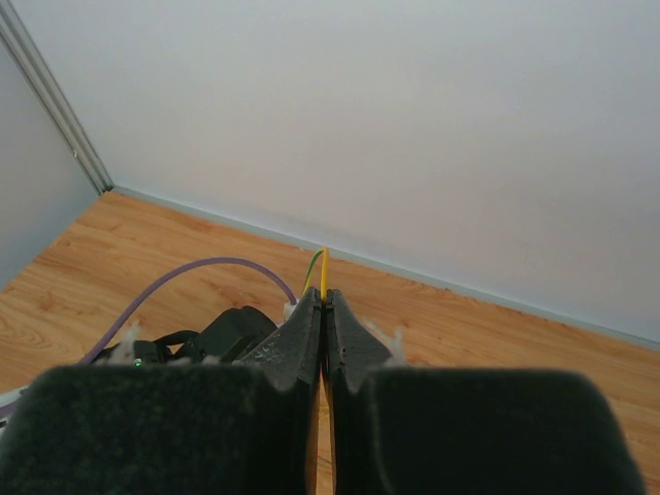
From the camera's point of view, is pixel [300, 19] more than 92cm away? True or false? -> false
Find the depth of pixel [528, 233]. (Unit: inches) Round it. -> 23
